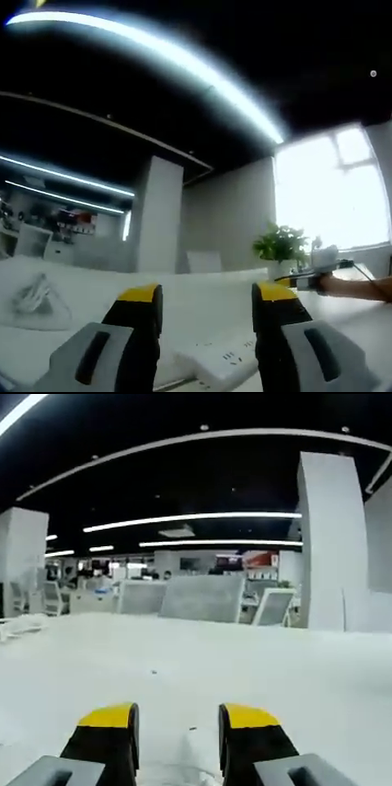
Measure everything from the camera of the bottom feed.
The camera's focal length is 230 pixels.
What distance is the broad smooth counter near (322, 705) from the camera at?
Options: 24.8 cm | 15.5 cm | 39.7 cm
24.8 cm
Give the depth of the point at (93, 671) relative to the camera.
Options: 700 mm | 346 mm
346 mm
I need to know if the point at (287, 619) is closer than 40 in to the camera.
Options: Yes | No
No
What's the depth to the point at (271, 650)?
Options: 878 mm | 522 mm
522 mm
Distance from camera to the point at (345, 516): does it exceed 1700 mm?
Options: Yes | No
Yes
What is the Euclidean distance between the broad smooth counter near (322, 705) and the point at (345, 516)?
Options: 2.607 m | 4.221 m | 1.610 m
2.607 m
